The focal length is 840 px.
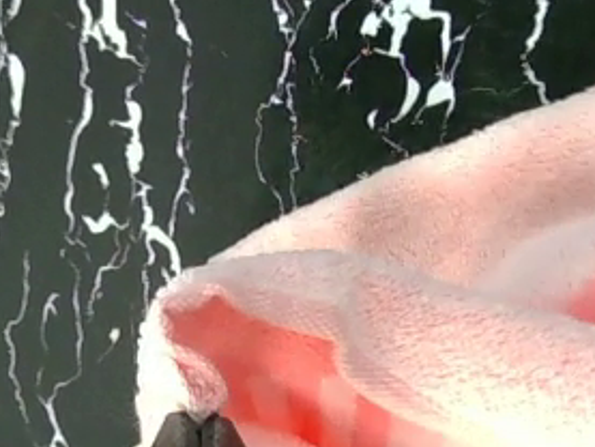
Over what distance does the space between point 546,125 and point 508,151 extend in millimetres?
12

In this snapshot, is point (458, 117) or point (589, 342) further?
point (458, 117)

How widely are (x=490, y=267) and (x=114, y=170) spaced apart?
17.4cm

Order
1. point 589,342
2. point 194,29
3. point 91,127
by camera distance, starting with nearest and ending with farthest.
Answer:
point 589,342
point 194,29
point 91,127

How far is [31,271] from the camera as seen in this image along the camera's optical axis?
0.376m

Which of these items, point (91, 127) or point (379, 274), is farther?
point (91, 127)

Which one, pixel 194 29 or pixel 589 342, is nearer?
pixel 589 342

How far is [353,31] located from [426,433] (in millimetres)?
148

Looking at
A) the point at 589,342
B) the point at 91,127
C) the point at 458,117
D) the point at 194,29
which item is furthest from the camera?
the point at 91,127

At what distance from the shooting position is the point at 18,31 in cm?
37.2

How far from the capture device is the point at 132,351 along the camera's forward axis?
1.147 feet

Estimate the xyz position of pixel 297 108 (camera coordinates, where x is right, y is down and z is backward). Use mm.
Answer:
(-1, -40, -308)

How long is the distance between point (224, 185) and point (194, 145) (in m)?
0.021

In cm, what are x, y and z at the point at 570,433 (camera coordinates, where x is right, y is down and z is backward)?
(5.9, 4.6, -18.5)

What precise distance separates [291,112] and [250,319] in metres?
0.148

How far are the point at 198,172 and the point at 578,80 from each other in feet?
0.457

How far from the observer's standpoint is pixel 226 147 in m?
0.323

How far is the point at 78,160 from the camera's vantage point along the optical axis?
0.359 metres

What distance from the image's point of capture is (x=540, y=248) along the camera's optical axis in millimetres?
229

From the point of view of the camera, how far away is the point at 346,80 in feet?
0.980

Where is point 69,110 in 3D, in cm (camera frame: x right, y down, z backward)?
(-9.8, -4.8, -35.9)

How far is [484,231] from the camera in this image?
0.788 feet

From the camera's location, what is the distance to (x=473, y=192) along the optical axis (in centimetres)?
24.3
